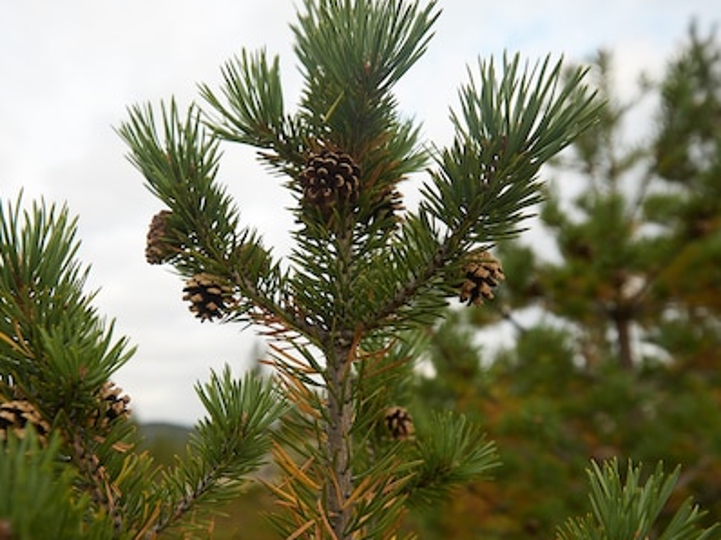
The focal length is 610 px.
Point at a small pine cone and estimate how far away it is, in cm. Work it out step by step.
Position in the image: (330, 182)
Edge pixels: (317, 214), (343, 153)
Apparent size = √((343 - 317)² + (214 - 153)²) = 66 px
Physical size ≈ 4.4 cm
Depth = focal length · physical size / apparent size = 610 · 4.4 / 66 = 40.7 cm
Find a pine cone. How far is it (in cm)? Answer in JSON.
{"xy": [13, 421], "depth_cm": 31.4}
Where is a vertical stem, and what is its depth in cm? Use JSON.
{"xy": [339, 473], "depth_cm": 42.2}
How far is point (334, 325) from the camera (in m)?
0.415
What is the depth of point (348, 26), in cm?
41.1
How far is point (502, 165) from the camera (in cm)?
36.1
